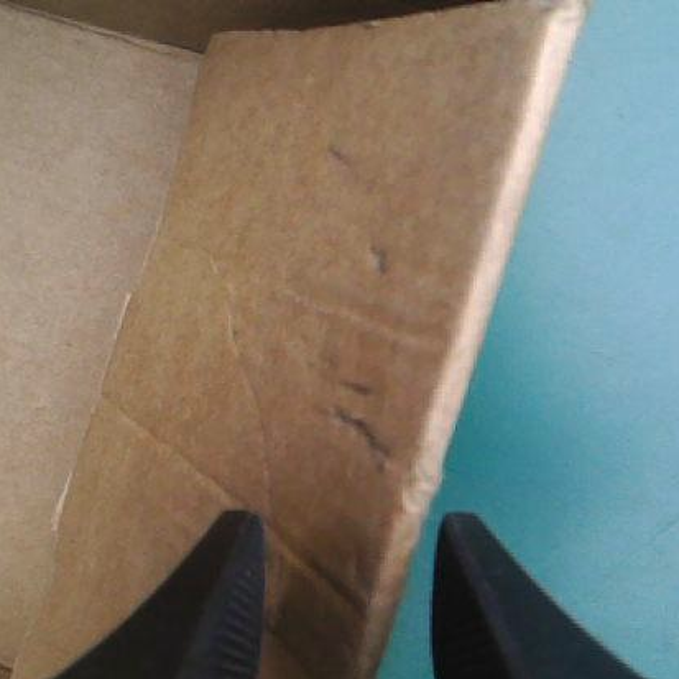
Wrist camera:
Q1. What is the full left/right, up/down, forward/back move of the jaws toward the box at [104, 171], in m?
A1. Left: 0.065 meters / up: 0.042 meters / forward: 0.121 meters.

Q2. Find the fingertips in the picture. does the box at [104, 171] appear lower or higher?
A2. Higher.

